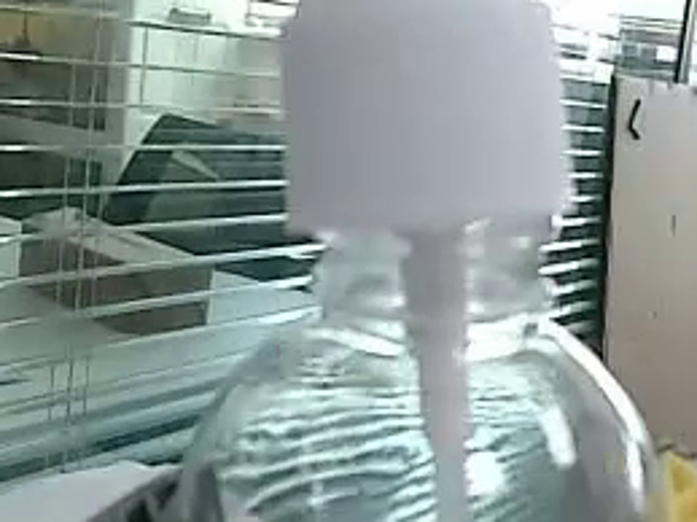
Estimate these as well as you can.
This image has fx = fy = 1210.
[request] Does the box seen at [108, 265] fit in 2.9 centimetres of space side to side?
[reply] No.
